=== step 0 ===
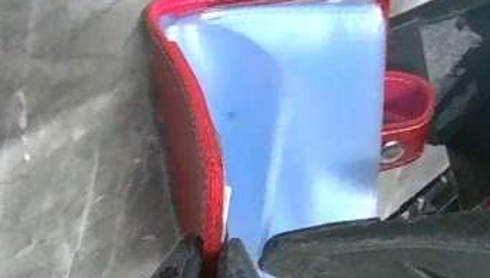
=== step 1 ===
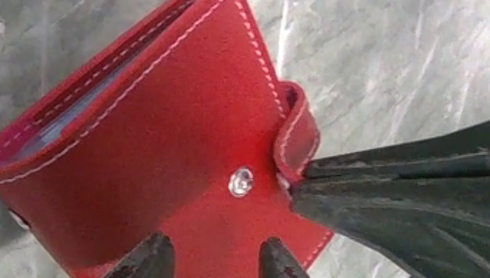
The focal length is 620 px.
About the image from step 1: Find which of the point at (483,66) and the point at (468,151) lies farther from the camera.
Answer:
point at (483,66)
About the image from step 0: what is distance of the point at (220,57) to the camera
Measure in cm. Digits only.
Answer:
18.0
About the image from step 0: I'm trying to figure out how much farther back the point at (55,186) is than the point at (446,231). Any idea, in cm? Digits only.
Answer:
3.3
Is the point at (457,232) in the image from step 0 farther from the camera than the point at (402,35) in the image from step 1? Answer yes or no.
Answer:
No.
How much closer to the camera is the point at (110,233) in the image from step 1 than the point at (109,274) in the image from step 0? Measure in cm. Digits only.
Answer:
6.2
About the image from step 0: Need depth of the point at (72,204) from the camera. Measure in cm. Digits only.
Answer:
18.7
